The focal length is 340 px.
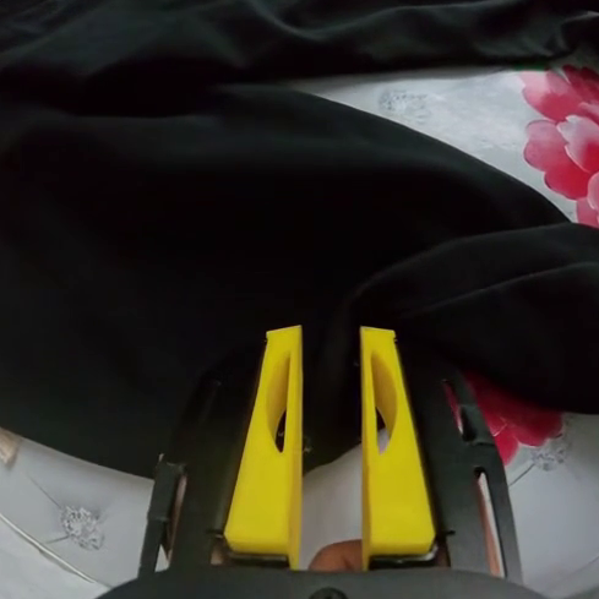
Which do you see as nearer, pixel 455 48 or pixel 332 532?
pixel 332 532

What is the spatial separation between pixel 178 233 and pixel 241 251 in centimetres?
4.6

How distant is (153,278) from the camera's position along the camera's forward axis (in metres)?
0.220

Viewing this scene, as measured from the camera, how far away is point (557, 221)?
0.215 metres

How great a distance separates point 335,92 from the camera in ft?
0.835

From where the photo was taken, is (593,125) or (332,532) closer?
(332,532)

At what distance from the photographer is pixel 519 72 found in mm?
255

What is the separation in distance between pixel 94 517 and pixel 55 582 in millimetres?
104

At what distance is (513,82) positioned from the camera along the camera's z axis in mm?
253

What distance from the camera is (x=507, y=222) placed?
0.212 metres

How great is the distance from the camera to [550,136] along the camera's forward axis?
0.241 metres

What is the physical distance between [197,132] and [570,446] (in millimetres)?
365

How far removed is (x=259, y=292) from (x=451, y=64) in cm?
26.6

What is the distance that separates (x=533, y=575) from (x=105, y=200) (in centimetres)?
44.0

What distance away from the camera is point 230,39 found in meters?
0.229

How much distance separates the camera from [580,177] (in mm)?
233

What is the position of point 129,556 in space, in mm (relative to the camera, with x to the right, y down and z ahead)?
(-133, 188, 194)

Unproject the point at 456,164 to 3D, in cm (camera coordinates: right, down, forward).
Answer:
(10.7, -9.6, 21.5)

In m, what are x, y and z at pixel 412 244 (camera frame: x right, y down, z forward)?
(0.073, -0.037, 0.216)
